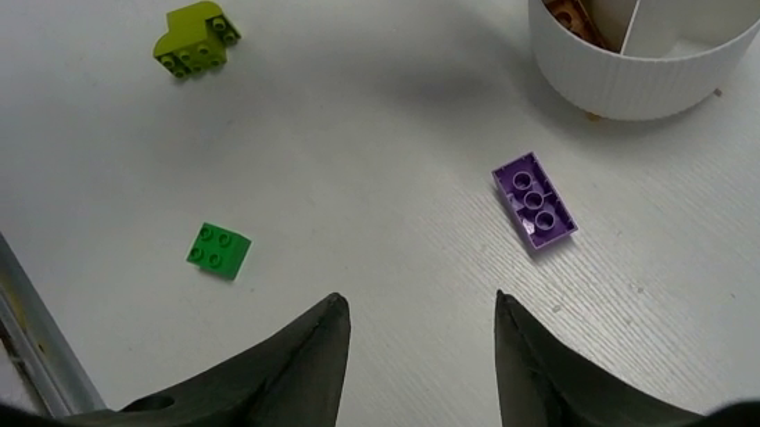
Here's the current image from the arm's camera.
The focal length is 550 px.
**Question:** For an arm entering from the left edge of the camera's view, which of the purple lego located at 541,214 or the yellow-green lego located at 196,40 is first in line?
**Answer:** the yellow-green lego

**Question:** If x-coordinates increased from the right edge toward the left edge, would the green lego located at 219,248 have a lower x-coordinate than the purple lego located at 541,214?
**Answer:** no

**Question:** To back away from the green lego located at 219,248, should the gripper move toward the left or right side of the image?
**Answer:** right

